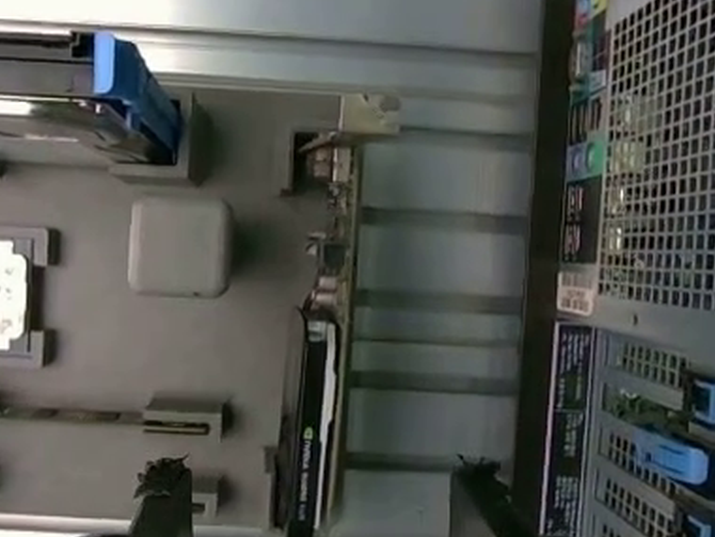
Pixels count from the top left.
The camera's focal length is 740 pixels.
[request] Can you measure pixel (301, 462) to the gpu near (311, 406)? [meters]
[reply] 0.022
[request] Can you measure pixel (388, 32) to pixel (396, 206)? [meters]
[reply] 0.084
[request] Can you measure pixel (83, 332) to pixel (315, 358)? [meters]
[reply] 0.130
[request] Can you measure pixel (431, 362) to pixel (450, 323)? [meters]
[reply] 0.021
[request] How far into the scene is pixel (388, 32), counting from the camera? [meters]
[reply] 0.361
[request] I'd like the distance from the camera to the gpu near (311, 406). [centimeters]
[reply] 28.1
